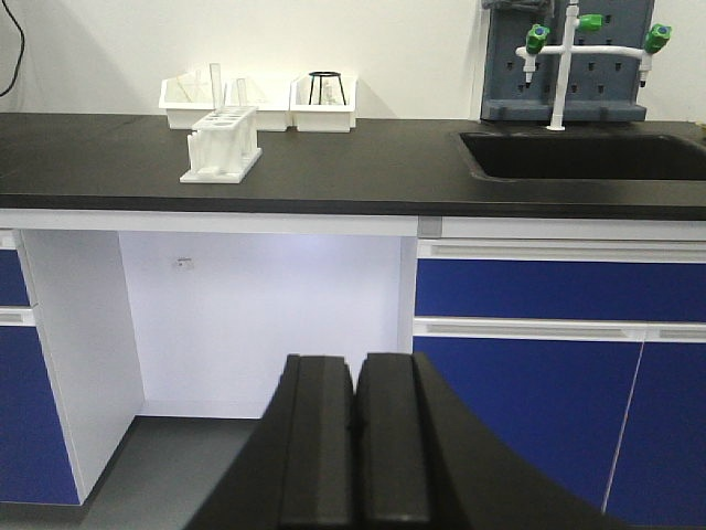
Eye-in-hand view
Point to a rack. (x=221, y=144)
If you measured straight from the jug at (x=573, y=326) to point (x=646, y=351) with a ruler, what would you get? jug not found
